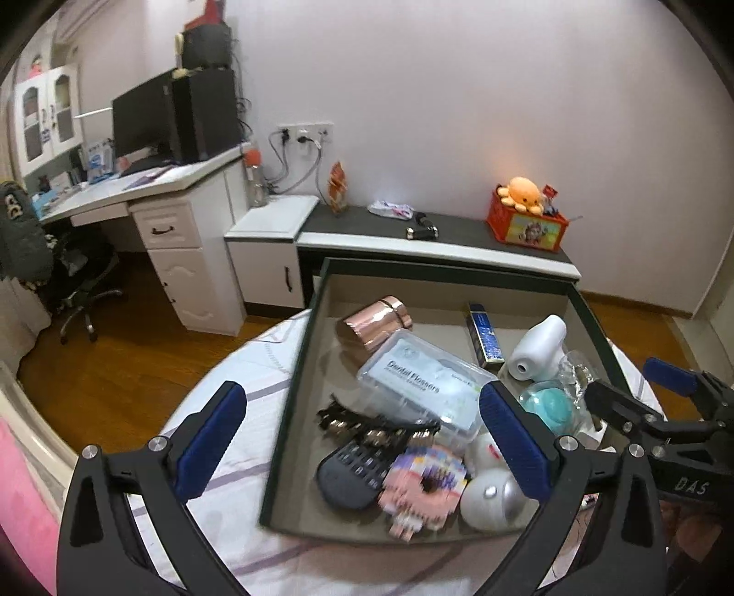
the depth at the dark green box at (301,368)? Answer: About 19.2 centimetres
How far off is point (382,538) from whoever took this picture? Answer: About 13.5 centimetres
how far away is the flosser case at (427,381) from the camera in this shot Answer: About 18.0 centimetres
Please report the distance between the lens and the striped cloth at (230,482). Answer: About 16.0 centimetres
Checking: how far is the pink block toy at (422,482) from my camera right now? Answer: About 14.6 centimetres
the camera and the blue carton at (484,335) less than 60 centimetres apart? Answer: Yep
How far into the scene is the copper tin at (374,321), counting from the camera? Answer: About 22.4 centimetres
